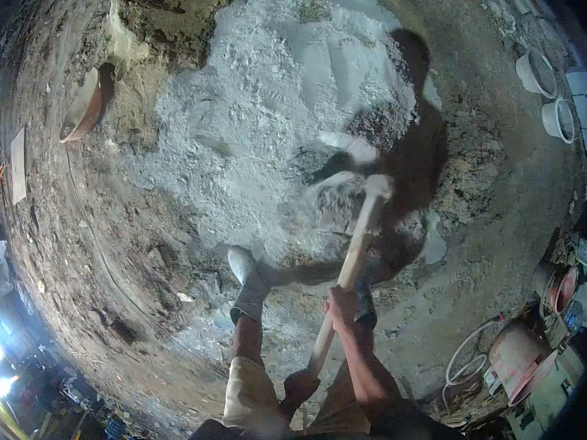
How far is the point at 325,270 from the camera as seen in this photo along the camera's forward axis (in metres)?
0.95

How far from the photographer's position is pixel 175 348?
1.08 meters

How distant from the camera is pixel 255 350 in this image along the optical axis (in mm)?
605

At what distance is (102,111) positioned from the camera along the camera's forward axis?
72.4cm

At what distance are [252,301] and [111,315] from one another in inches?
44.40

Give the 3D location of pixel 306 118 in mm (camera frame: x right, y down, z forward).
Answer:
(42, -292, 609)

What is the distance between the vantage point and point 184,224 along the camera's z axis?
0.87 meters

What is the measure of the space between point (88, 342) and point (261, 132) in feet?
7.46

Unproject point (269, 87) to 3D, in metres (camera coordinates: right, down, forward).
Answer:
(-0.066, -0.404, 0.603)

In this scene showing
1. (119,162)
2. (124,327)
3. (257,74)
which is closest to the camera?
(257,74)

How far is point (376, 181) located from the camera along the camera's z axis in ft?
1.58

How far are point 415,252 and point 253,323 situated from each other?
2.349 feet

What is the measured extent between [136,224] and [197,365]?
3.113 ft

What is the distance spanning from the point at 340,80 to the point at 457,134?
0.55 m

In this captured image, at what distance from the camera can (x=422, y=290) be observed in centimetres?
92.3

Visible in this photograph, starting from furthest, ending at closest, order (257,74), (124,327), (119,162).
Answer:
(124,327) > (119,162) > (257,74)

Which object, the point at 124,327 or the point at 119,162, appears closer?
the point at 119,162

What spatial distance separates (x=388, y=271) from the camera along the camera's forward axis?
2.929ft

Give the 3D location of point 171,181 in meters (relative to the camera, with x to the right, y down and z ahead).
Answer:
(-0.484, -0.154, 0.803)

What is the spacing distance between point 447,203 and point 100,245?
175.4 cm

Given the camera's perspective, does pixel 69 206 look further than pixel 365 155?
Yes

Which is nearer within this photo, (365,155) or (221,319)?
(365,155)

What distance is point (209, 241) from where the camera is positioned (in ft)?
2.91
